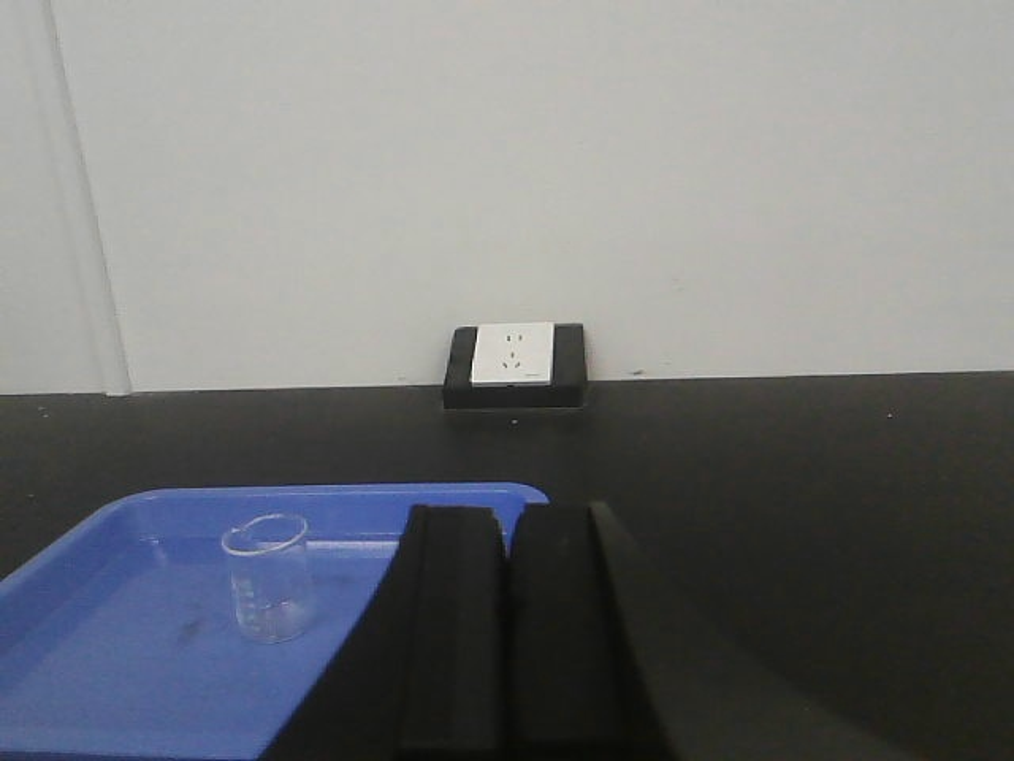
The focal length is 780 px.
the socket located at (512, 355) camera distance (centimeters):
84
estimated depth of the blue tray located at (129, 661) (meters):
0.44
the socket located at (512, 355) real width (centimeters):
8
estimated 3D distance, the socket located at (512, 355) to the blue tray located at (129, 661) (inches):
19
